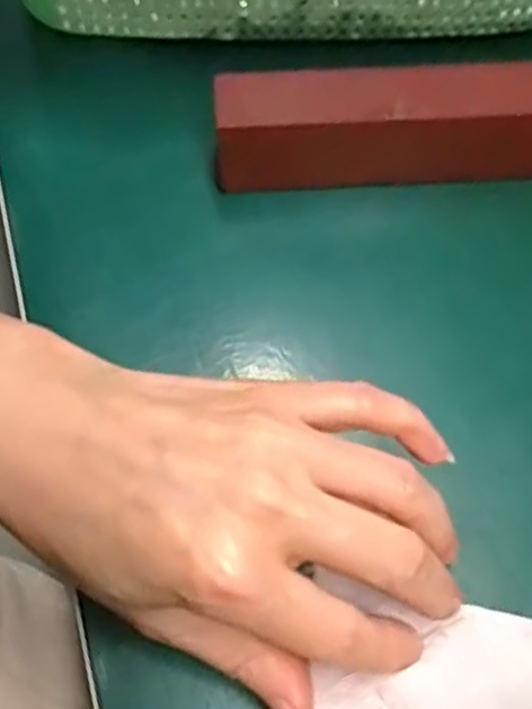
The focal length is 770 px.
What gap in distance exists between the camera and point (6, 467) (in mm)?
201

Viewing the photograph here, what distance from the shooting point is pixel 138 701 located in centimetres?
22.3

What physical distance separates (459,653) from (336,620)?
2.13 inches

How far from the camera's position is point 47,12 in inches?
12.54

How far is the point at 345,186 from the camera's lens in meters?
0.30

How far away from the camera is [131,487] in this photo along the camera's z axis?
0.627ft

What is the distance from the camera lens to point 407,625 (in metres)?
0.23

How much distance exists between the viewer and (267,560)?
0.18 meters

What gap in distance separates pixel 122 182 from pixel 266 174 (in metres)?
0.06

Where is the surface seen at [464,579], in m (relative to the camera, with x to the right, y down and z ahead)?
(0.062, 0.070, 0.237)

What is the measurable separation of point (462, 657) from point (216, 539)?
0.09 metres

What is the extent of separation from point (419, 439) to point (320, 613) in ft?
0.19

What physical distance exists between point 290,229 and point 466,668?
0.17m

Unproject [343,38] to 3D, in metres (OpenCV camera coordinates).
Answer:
(0.034, -0.138, 0.332)

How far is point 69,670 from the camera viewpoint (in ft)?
1.19

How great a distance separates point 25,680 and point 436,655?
21.6 centimetres

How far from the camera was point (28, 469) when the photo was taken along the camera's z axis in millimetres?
198

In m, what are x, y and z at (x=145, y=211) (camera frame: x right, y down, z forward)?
(-0.048, -0.057, 0.309)
